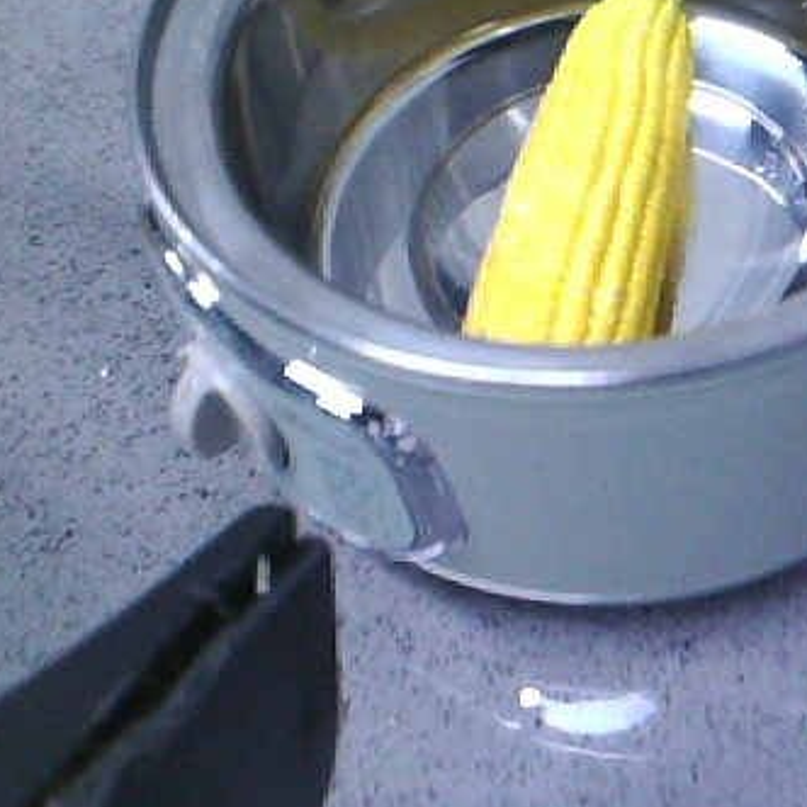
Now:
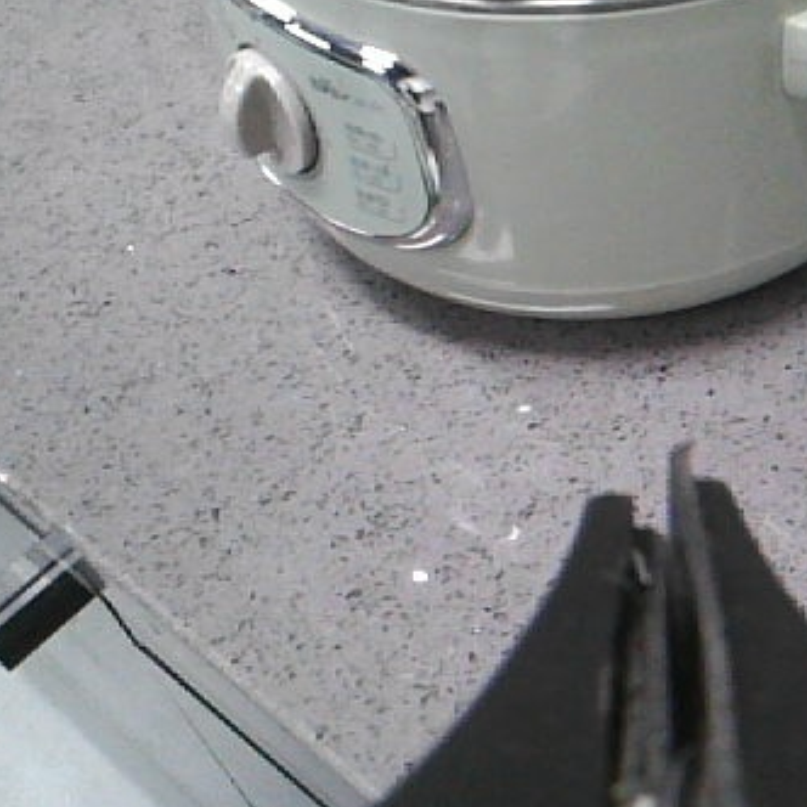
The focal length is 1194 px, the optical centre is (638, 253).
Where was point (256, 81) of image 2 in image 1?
[211, 393]
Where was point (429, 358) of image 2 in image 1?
[423, 622]
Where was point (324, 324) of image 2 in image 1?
hidden
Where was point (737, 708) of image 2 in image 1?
on the gripper
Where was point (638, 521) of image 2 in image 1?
on the gripper
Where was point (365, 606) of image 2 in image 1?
out of view
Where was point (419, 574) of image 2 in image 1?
out of view
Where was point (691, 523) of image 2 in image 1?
on the gripper
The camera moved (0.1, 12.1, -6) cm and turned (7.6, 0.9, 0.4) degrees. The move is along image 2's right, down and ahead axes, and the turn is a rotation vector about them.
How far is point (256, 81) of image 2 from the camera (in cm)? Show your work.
Match in image 1: (211, 393)
Lens distortion: small
Without the rotation = (211, 393) rotated by (-7.6, -0.9, -0.4) degrees = (180, 562)
Shift in y = 562 - 81 = 481 px
Pixels from centre = 562 - 253 = 309 px
Depth = (focal length × move down - pixels from centre × move ahead) / shift = (1194 × 12.1 - 309 × (-6)) / 481 = (14447.4 - (-1854)) / 481 = 16301.4 / 481 = 33.9 cm
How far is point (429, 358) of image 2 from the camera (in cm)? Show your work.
Match in image 1: (423, 622)
Lens distortion: small
Without the rotation = (423, 622) rotated by (-7.6, -0.9, -0.4) degrees = (395, 807)
Shift in y = 807 - 358 = 449 px
Pixels from centre = 807 - 253 = 554 px
Depth = (focal length × move down - pixels from centre × move ahead) / shift = (1194 × 12.1 - 554 × (-6)) / 449 = (14447.4 - (-3324)) / 449 = 17771.4 / 449 = 39.6 cm
